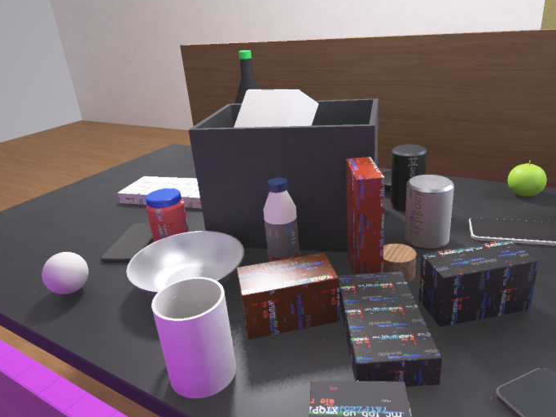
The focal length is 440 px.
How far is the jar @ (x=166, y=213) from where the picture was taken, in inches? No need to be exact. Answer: 31in
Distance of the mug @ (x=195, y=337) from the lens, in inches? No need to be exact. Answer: 18in
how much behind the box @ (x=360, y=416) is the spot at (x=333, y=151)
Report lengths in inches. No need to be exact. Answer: 10in
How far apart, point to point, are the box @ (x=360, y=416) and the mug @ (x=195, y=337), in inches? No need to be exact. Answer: 7in
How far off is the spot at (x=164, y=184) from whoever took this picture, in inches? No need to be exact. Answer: 41in
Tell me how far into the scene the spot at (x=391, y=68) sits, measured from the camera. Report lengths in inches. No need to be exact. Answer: 44in
